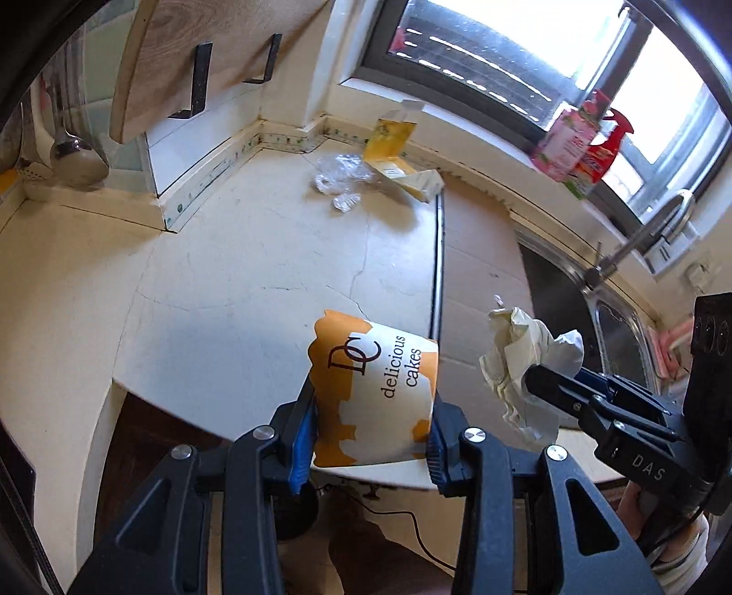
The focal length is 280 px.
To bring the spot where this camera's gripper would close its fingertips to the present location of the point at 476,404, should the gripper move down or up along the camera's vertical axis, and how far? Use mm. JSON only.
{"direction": "down", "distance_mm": 63}

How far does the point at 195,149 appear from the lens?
277 millimetres

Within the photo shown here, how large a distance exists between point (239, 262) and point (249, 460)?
0.262 meters

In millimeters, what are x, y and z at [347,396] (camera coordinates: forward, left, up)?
(93, 6, -29)

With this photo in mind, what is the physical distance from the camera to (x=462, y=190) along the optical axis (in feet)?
1.632

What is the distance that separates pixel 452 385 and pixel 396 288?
0.418 ft

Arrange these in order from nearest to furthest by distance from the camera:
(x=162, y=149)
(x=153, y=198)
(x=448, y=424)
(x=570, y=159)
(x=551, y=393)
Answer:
1. (x=448, y=424)
2. (x=551, y=393)
3. (x=162, y=149)
4. (x=153, y=198)
5. (x=570, y=159)

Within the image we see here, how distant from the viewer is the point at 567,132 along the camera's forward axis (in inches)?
15.50

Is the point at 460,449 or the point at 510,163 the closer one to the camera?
the point at 460,449

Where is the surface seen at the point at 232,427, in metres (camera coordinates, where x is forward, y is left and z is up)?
(0.202, 0.110, -0.097)

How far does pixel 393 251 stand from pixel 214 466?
0.326m

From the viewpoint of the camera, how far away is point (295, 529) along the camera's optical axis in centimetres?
57.9

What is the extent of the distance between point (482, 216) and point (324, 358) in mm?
474

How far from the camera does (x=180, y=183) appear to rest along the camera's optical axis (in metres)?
0.272

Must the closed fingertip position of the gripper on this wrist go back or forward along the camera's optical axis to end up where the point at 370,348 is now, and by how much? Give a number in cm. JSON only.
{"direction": "back", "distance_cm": 3.4}

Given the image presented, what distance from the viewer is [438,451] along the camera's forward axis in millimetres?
75

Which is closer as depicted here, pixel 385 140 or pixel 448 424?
pixel 448 424

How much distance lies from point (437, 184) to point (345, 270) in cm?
21.0

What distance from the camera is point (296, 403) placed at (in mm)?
91

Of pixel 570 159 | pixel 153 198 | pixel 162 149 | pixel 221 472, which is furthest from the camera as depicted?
pixel 570 159

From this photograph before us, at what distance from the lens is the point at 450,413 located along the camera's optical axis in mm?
91

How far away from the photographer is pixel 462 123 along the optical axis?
47.0 centimetres

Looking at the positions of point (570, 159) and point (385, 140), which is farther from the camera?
point (570, 159)

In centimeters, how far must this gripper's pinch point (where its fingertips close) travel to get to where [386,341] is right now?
4.0

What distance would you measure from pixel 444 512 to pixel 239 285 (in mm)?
1080

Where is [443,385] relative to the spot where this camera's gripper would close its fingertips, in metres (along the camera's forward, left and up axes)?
(0.137, -0.079, -0.040)

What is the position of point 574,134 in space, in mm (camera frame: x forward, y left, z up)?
(386, -448, 375)
